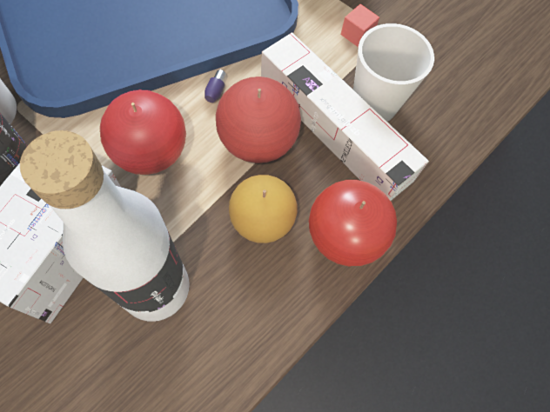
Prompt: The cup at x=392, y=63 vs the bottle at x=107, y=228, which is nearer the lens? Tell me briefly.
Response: Looks like the bottle.

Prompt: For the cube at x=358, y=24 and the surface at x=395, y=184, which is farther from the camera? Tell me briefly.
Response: It would be the cube at x=358, y=24.

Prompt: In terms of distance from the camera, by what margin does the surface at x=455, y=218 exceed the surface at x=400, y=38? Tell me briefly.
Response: By about 873 millimetres.

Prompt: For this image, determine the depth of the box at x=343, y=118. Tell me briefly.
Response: Approximately 433 millimetres.

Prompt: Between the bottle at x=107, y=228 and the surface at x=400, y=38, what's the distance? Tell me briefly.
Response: roughly 335 millimetres

